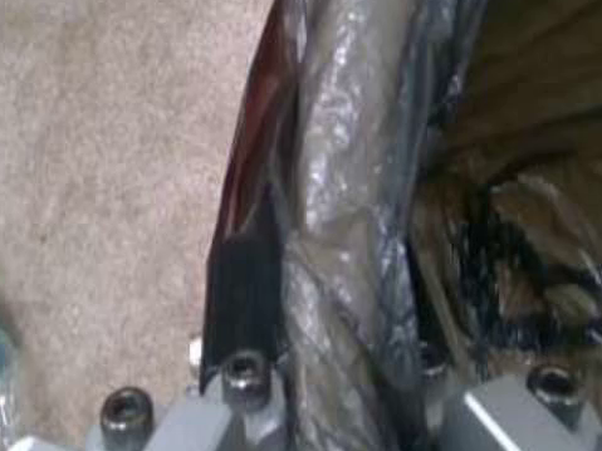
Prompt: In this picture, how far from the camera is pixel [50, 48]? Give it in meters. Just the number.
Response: 0.693

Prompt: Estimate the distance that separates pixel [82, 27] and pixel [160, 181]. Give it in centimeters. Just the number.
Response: 21.6

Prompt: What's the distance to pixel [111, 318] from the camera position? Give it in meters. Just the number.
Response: 0.539

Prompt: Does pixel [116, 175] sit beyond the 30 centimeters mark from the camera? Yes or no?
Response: yes

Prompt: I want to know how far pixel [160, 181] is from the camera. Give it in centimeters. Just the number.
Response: 59.9

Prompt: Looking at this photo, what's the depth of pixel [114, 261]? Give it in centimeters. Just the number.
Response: 56.4

